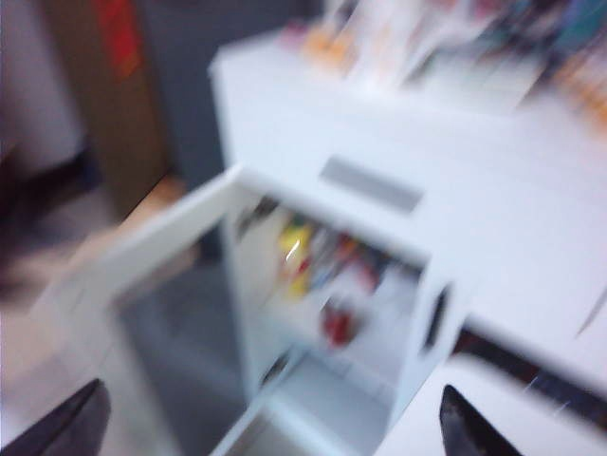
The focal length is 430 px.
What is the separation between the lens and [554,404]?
59.6 centimetres

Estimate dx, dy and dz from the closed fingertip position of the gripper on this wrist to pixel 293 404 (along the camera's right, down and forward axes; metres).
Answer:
(-0.037, 0.492, 1.196)

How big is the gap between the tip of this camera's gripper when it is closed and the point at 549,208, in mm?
450

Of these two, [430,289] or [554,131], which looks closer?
[554,131]

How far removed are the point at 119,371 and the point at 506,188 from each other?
2.098 ft

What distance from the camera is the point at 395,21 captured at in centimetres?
52.6

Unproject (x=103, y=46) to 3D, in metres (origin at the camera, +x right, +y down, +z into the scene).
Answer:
(-0.810, -0.712, 1.712)

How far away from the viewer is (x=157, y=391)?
0.878 metres

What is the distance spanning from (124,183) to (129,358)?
150.3 cm

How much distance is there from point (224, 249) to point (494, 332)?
1.623ft

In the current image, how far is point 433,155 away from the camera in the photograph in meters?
0.515

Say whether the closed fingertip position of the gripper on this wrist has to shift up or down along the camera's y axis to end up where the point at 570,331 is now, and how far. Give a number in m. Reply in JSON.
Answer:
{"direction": "down", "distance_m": 0.087}

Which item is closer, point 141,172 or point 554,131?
point 554,131

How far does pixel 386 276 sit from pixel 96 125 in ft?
4.481

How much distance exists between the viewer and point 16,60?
1.836m

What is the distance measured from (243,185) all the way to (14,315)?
131.4cm

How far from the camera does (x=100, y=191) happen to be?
7.422ft

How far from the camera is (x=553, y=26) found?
25.43 inches

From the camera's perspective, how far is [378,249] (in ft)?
3.725

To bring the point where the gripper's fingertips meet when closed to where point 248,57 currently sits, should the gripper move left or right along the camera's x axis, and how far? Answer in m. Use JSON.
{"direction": "left", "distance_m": 0.084}

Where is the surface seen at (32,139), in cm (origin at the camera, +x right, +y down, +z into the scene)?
(-129.5, -40.9, 203.0)

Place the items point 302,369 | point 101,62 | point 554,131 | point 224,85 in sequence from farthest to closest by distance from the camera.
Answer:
point 101,62
point 302,369
point 224,85
point 554,131

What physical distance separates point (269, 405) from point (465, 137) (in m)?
1.112

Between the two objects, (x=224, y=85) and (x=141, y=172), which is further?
(x=141, y=172)

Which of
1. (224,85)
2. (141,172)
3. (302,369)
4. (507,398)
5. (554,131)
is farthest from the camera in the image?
(141,172)

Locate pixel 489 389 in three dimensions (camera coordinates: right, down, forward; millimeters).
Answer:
(238, 214, 569)

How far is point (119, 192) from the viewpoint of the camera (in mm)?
2025
